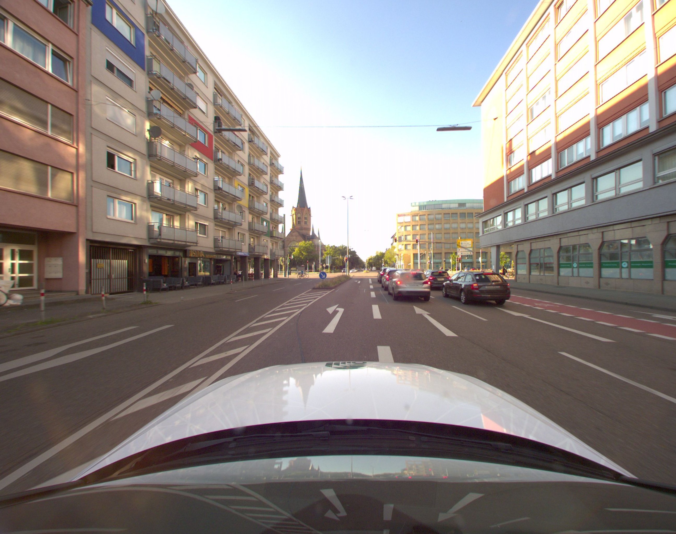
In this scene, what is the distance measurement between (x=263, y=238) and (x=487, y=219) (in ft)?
96.8

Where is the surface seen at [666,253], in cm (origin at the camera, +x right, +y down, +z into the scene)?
(1649, -59, 1288)

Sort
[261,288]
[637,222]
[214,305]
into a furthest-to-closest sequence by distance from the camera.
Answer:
1. [261,288]
2. [637,222]
3. [214,305]

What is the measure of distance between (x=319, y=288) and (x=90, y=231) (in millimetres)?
13473

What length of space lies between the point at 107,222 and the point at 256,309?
11610 millimetres

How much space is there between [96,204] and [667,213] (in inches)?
1154

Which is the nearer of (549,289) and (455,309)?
(455,309)

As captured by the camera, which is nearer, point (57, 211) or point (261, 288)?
point (57, 211)

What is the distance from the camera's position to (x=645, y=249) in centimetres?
1369

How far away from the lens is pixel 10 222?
10.4m

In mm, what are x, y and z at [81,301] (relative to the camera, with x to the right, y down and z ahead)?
(-11932, 1618, 11556)

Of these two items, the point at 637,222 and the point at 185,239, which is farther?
the point at 185,239

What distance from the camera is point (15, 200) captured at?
10500mm

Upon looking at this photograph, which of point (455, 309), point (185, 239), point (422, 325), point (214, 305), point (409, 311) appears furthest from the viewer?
point (185, 239)

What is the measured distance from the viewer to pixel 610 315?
874 centimetres

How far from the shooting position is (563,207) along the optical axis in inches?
765

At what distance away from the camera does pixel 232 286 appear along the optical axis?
22652 mm

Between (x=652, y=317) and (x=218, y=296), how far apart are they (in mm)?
19844

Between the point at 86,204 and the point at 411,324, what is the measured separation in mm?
17330

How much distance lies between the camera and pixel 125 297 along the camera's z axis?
14.0 meters

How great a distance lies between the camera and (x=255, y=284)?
25914 mm

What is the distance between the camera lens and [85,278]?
42.8 ft

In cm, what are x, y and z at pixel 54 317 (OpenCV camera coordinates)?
(-963, 171, 845)
